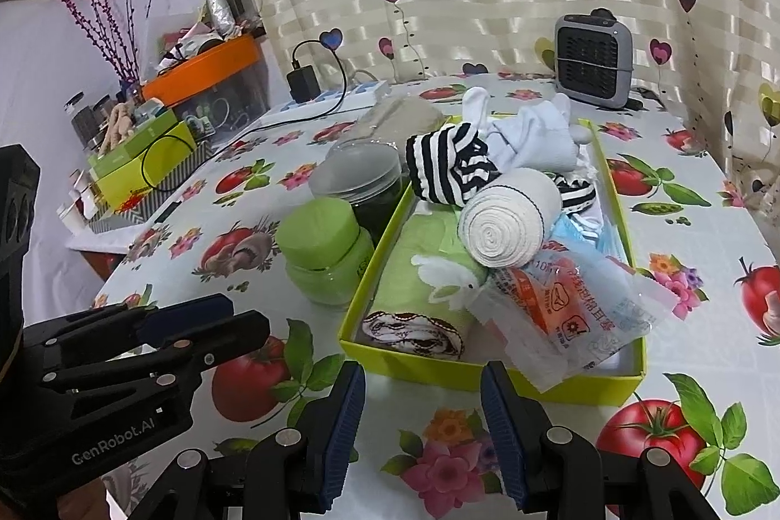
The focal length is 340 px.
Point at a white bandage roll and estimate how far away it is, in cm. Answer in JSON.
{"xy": [506, 221], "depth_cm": 15.5}
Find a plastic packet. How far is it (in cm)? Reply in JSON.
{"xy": [565, 311], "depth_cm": 14.8}
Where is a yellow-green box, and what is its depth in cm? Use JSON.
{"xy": [593, 389], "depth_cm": 14.0}
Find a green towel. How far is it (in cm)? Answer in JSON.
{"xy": [429, 276], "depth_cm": 18.4}
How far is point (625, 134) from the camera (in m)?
0.329
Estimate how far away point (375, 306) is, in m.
0.180
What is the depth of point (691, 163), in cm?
27.1
